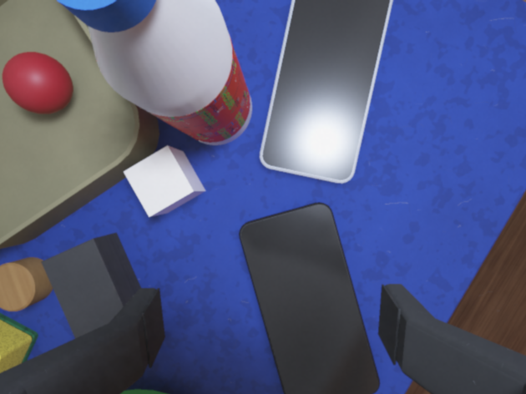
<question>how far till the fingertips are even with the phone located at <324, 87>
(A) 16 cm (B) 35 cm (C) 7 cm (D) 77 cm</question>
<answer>(A) 16 cm</answer>
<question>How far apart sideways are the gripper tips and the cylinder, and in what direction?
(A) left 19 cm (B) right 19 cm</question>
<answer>(A) left 19 cm</answer>
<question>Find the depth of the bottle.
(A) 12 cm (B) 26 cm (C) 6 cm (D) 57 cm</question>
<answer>(A) 12 cm</answer>
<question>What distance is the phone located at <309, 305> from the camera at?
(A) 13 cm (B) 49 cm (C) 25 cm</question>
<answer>(C) 25 cm</answer>
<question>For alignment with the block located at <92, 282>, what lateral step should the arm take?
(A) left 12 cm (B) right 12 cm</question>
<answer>(A) left 12 cm</answer>
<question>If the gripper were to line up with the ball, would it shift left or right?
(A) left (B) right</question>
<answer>(A) left</answer>
